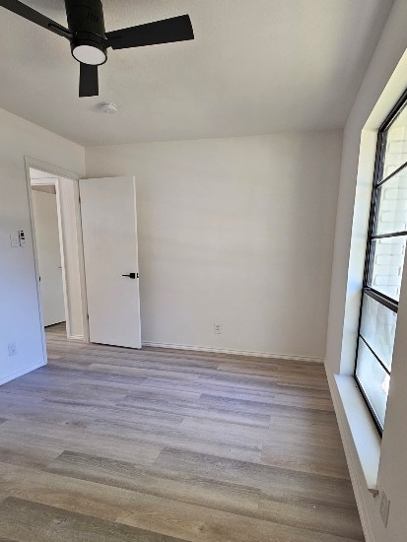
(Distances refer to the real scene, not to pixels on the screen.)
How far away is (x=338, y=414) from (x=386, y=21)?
8.08ft

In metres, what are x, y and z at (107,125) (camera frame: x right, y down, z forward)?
(-0.98, -1.48, 3.27)

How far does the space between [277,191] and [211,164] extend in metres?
0.85

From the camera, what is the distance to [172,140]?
3.66m

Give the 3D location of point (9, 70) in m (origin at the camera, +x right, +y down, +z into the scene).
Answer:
(-1.37, -1.40, 2.32)

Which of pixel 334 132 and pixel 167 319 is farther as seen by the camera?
pixel 167 319

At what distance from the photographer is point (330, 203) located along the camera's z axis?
127 inches

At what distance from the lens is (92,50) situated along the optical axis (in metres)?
1.66

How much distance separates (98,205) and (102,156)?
650mm

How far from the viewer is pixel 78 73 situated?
2291 mm

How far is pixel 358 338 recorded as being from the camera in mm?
2243

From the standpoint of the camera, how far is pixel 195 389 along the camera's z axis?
105 inches

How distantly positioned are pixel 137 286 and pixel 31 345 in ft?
4.38

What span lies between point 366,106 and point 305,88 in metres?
0.54

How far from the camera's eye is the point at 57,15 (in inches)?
71.9

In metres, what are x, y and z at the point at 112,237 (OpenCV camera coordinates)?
(-1.14, -0.40, 3.84)

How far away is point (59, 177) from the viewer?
415 cm

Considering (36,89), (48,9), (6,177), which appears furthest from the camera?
(6,177)

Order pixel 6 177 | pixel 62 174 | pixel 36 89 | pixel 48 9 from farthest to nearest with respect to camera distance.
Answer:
pixel 62 174
pixel 6 177
pixel 36 89
pixel 48 9

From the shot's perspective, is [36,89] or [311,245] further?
[311,245]

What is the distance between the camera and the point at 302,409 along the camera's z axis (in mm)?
2296

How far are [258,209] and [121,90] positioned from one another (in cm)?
174
